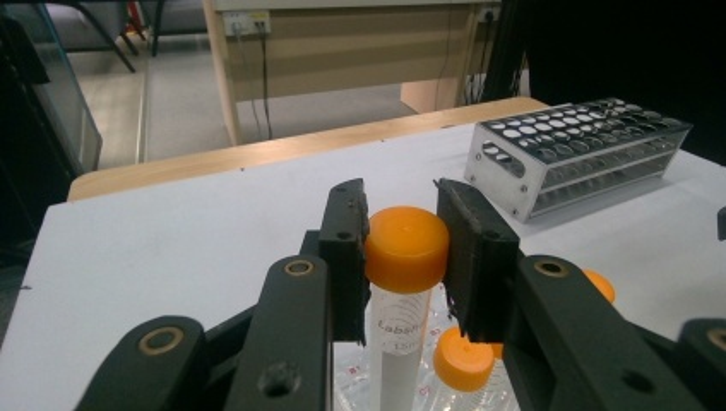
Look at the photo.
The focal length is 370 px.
the spot at [137, 161]-the spot at [43, 322] closer to camera - The spot at [43, 322]
farther from camera (the spot at [670, 209] vs the spot at [182, 285]) - The spot at [670, 209]
distance from camera to the spot at [446, 71] - 1843 millimetres
closer to camera (the spot at [670, 163] vs the spot at [184, 213]) - The spot at [184, 213]
